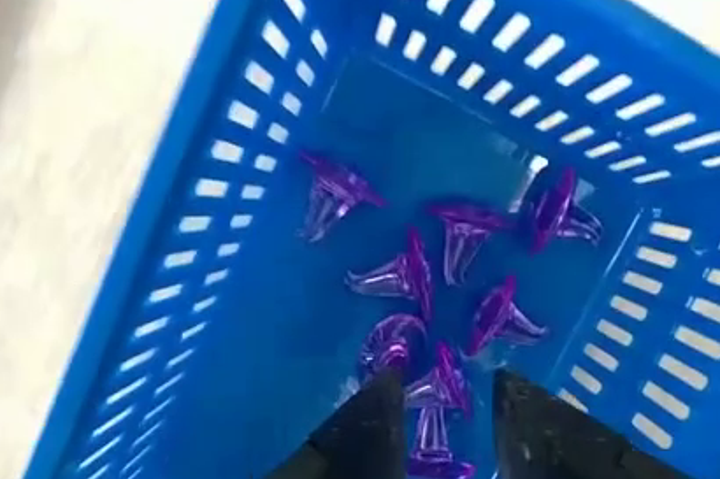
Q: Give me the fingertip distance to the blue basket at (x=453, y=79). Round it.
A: Estimated at 3 inches.
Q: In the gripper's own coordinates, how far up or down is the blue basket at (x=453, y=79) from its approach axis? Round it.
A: Shift 2 inches up.
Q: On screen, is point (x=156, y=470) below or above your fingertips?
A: In the picture, point (x=156, y=470) is below the fingertips.
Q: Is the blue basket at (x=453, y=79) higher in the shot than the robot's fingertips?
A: Yes.
